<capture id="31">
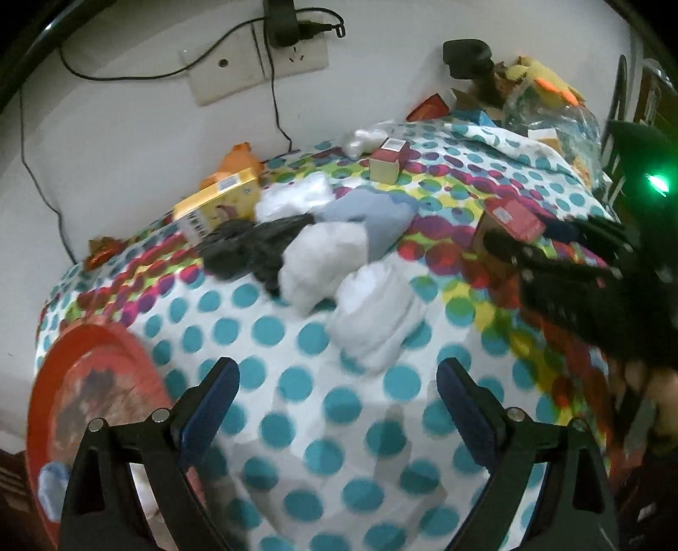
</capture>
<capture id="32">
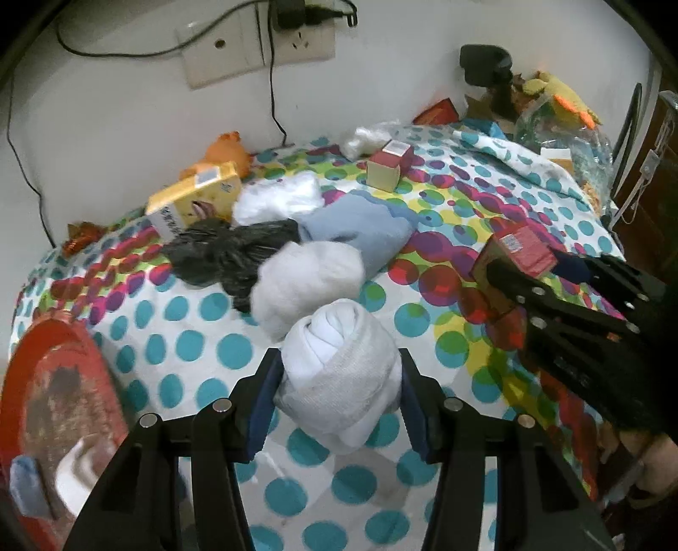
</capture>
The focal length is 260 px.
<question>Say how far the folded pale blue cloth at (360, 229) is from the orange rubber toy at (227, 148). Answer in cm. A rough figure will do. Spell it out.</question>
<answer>Eighteen centimetres</answer>
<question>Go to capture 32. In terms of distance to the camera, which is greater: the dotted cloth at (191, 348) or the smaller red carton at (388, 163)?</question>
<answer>The smaller red carton</answer>
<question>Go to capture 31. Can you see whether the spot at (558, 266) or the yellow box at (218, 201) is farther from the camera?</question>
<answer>The yellow box at (218, 201)</answer>
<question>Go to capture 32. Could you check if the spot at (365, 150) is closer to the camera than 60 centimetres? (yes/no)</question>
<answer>Yes</answer>
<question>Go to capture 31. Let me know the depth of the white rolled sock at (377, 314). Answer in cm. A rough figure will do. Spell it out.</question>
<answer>Fourteen centimetres</answer>
